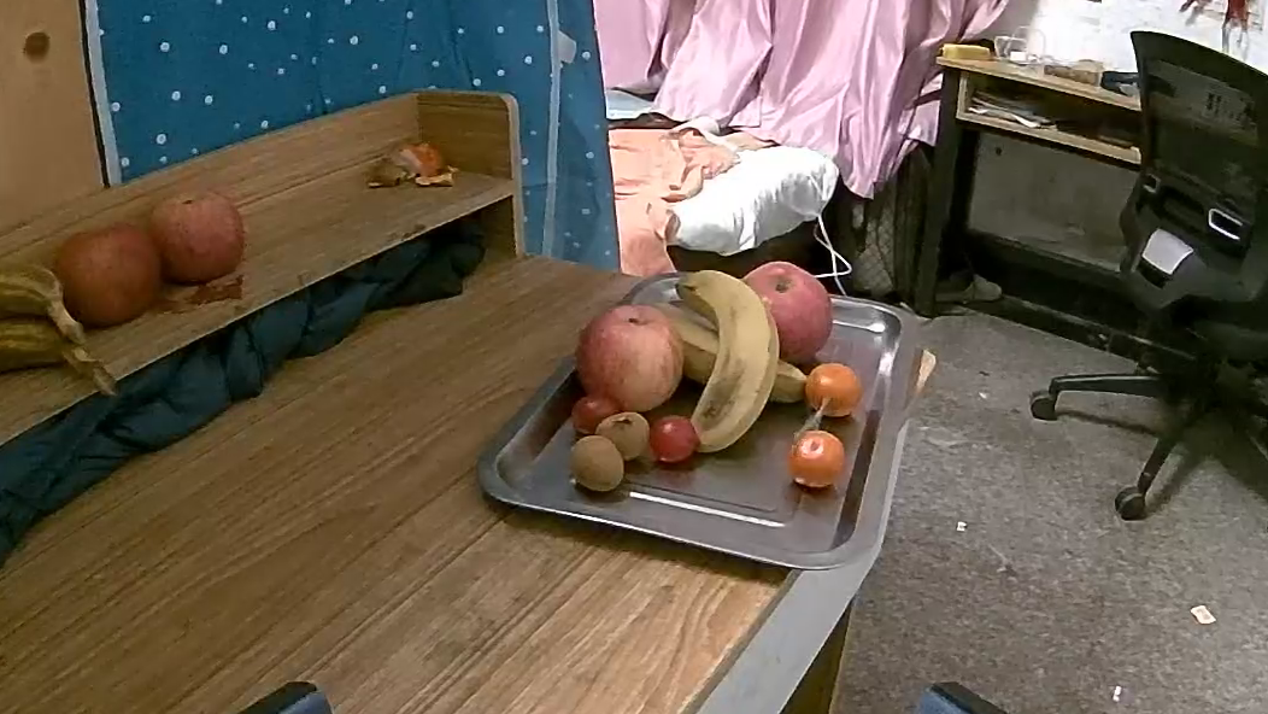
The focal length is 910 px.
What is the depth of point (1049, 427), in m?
1.920
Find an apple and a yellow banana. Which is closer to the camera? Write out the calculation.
Apple: pixel (629, 358), depth ≈ 50.2 cm
Yellow banana: pixel (13, 343), depth ≈ 43.3 cm
Compare the depths: 43.3 < 50.2
Closer: yellow banana
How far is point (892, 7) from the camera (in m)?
2.069
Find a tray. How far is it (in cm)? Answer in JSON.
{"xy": [737, 505], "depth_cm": 46.0}
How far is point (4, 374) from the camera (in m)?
0.444
